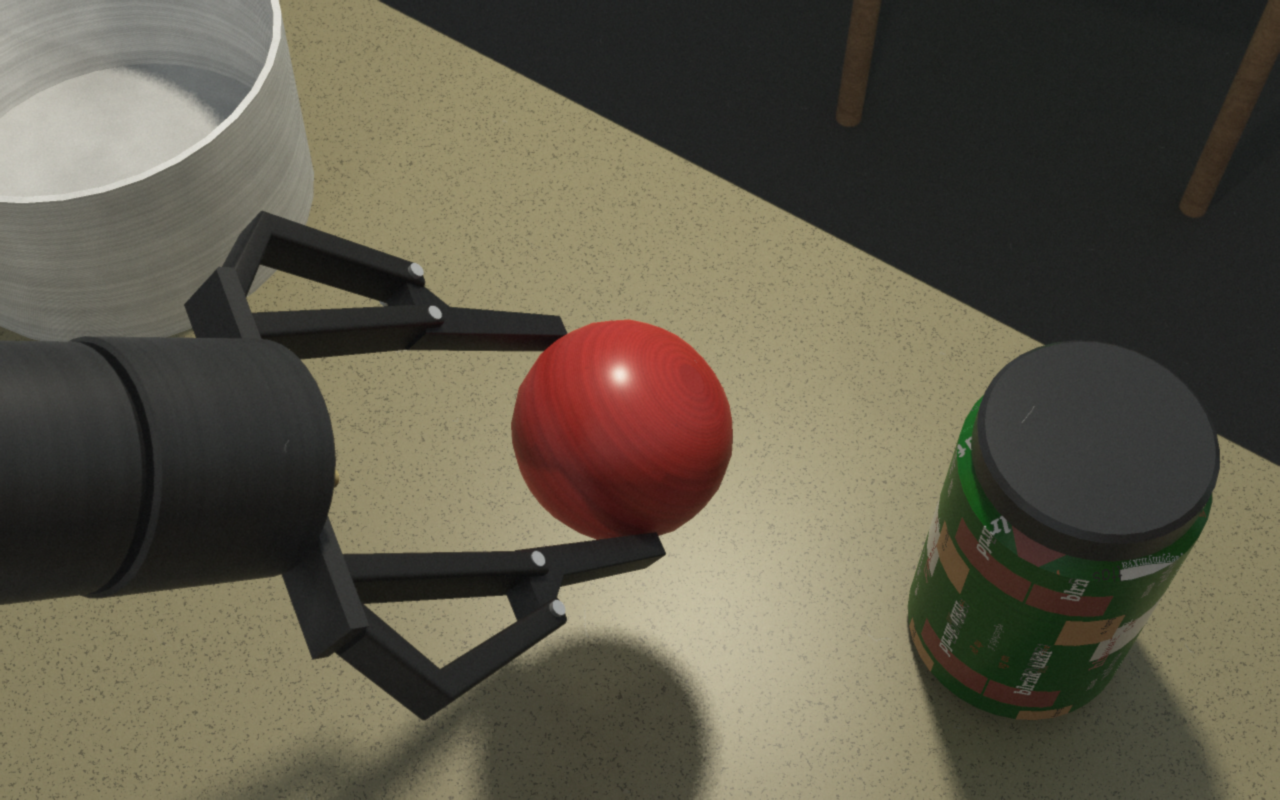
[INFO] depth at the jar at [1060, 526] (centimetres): 46.9
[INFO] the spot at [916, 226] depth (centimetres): 167.9
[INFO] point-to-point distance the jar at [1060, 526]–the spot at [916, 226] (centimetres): 124.1
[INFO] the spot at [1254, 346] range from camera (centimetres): 159.5
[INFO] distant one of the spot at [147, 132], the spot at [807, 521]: spot at [147, 132]
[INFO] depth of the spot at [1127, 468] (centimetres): 47.9
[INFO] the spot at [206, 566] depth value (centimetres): 36.9
